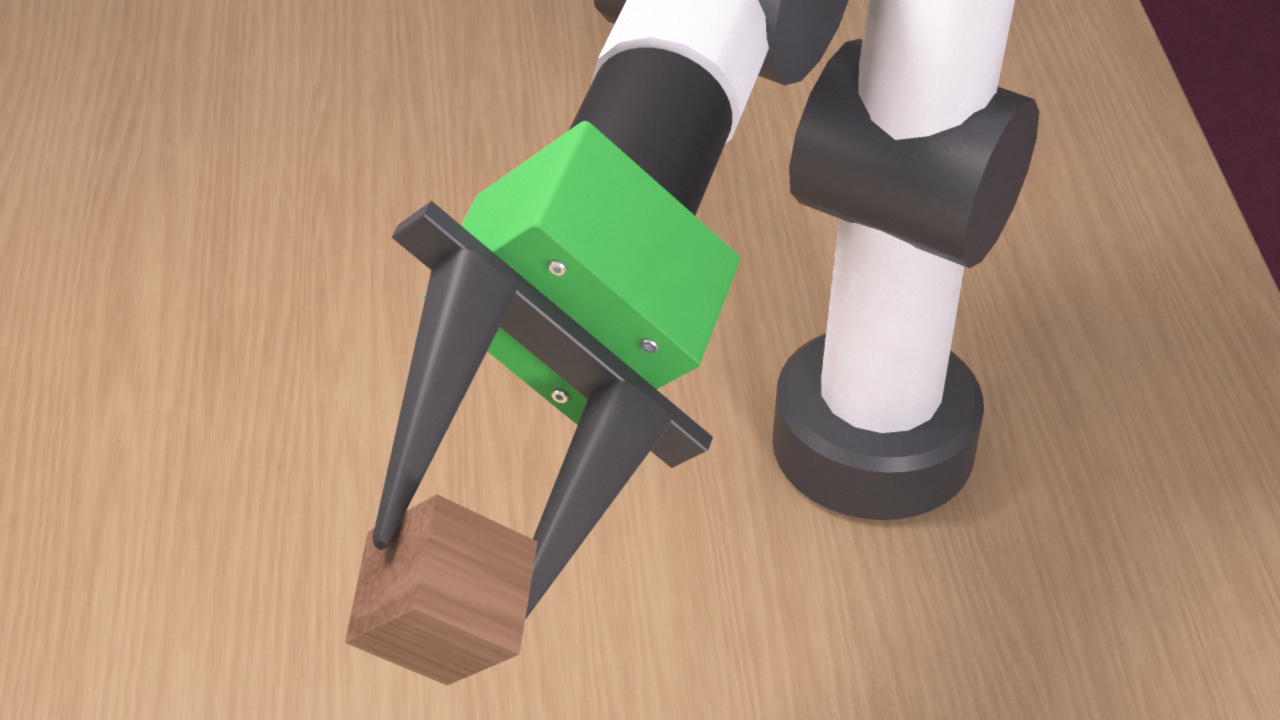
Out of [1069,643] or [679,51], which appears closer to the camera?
[679,51]

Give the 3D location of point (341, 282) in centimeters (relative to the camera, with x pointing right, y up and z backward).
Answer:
(-12.9, 3.4, -90.4)

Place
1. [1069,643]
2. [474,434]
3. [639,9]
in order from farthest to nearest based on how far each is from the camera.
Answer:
[474,434] > [1069,643] > [639,9]

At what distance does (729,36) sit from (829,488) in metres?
0.232

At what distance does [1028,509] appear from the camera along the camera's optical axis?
0.817 metres

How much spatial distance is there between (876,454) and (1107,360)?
0.474 ft

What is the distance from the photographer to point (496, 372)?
0.866 metres

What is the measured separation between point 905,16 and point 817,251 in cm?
25.7

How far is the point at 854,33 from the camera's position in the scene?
3.428 ft

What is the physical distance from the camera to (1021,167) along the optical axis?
2.415 feet

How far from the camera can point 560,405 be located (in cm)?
59.6

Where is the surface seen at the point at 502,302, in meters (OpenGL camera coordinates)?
(-0.036, 0.015, -0.550)

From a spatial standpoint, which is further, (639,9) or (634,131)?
(639,9)

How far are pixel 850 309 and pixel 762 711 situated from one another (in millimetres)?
149

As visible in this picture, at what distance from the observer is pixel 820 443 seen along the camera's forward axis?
794mm

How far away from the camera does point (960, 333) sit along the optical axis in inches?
34.98

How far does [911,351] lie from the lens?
0.768m

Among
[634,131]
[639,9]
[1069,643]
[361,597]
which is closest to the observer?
[361,597]

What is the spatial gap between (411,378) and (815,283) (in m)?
0.400

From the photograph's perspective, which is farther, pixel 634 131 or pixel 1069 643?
pixel 1069 643

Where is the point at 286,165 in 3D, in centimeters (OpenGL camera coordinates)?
(-16.3, 9.0, -96.1)

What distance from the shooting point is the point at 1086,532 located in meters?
0.809

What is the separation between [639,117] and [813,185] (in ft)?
0.464
